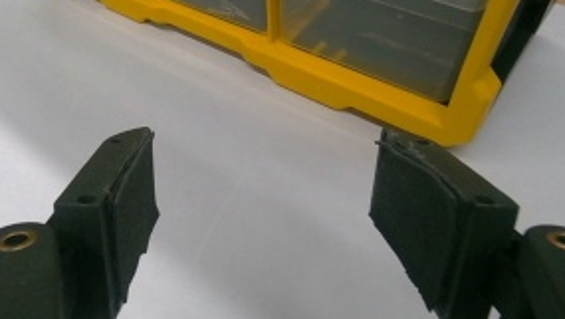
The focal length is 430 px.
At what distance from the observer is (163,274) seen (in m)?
0.216

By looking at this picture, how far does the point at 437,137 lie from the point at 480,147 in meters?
0.031

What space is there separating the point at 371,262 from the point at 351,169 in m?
0.057

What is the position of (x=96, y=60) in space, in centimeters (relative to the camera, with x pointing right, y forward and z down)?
(-14.8, 32.4, -7.9)

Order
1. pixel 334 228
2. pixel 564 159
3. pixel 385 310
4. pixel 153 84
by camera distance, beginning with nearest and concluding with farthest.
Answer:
pixel 385 310 < pixel 334 228 < pixel 564 159 < pixel 153 84

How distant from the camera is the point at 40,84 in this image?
1.011ft

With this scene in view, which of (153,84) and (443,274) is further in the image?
(153,84)

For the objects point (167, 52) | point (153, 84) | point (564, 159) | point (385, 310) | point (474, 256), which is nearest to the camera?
point (474, 256)

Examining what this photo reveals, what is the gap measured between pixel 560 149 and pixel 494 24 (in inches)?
4.18

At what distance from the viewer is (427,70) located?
240 mm

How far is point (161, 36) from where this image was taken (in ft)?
1.118

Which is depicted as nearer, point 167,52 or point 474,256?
point 474,256

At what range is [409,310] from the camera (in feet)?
0.675

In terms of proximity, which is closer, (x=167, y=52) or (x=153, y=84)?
(x=153, y=84)

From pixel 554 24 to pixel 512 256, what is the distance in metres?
0.317

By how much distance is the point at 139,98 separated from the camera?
29.6 cm

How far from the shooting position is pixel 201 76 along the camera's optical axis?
12.14 inches

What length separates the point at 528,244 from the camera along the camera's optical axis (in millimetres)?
72

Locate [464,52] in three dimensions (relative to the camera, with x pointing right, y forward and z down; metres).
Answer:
(0.087, 0.219, -0.052)

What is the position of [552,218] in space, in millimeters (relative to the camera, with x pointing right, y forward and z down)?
(133, 232, 30)

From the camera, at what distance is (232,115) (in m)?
0.283

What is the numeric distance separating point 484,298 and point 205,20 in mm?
278
